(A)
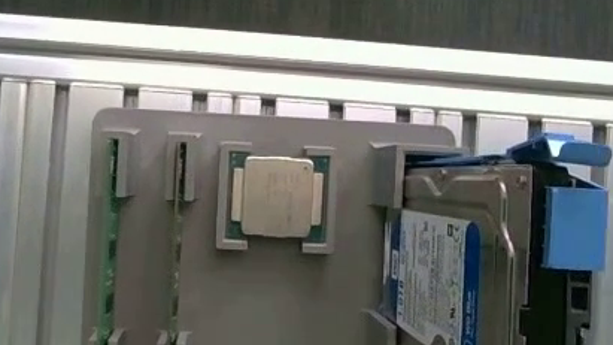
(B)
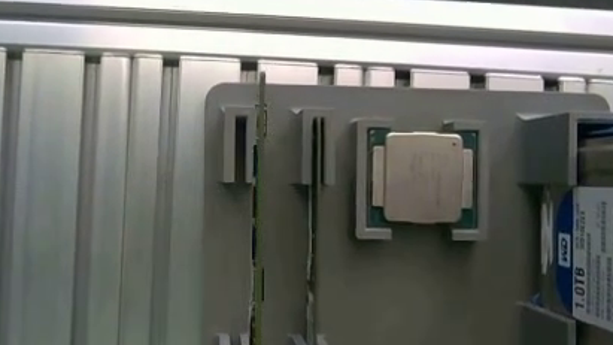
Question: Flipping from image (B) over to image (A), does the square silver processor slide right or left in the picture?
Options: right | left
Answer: left

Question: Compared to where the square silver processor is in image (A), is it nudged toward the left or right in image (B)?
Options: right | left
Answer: right

